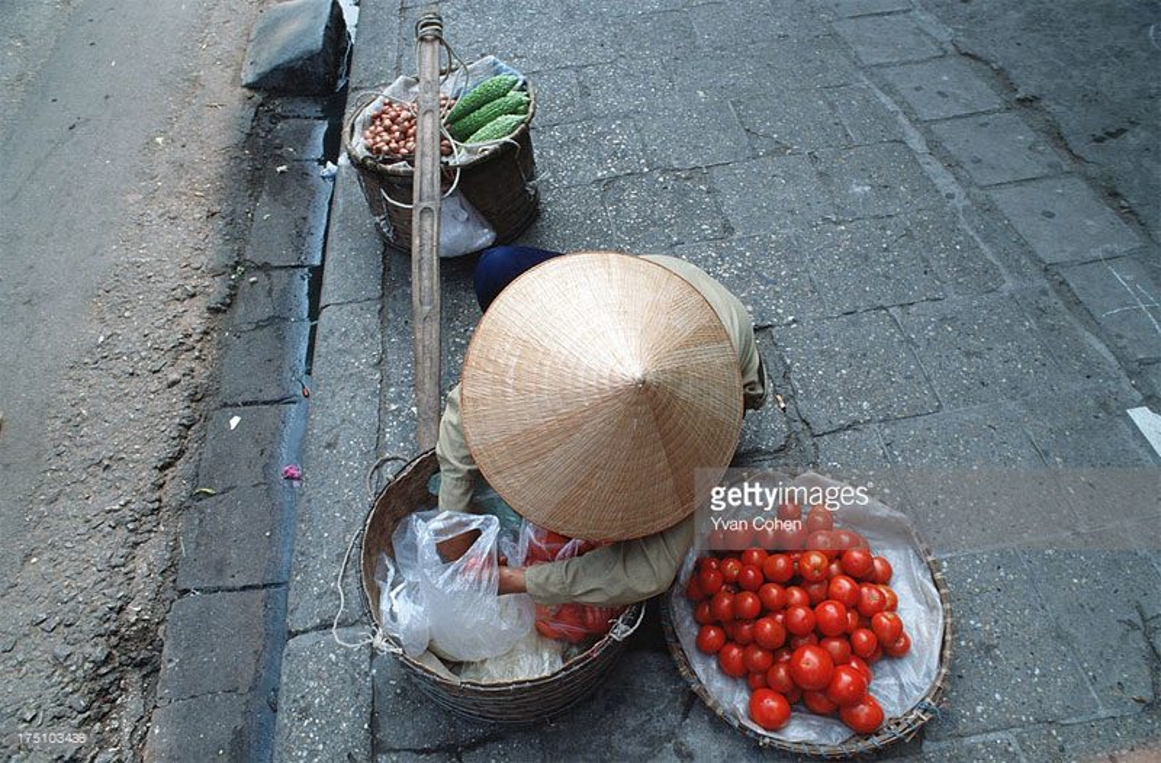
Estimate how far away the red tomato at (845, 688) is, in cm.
206.4
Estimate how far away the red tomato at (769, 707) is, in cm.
210.9
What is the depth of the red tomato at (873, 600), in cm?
222.6
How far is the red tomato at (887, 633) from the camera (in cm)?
218.0
